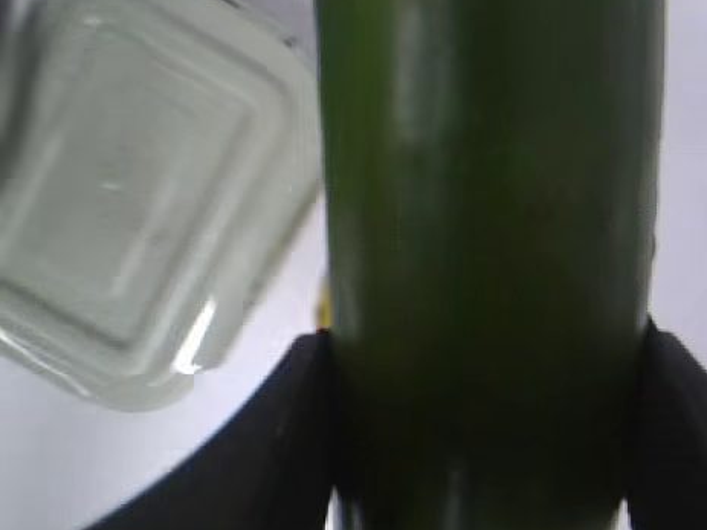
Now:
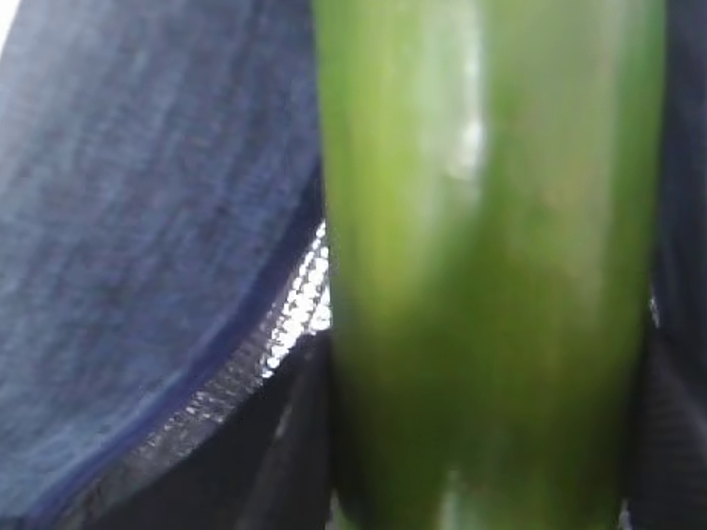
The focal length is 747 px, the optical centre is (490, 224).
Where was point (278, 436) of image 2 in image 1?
on the gripper
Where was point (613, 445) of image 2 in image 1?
on the gripper
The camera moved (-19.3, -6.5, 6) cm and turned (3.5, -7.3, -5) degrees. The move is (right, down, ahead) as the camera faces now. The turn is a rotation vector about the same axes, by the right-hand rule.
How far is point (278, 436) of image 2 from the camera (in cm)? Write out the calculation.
In image 1: it moves with the camera, so can't triangulate
Depth: about 8.5 cm
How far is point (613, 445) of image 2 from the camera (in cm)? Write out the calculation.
In image 1: it moves with the camera, so can't triangulate
Depth: about 10.4 cm
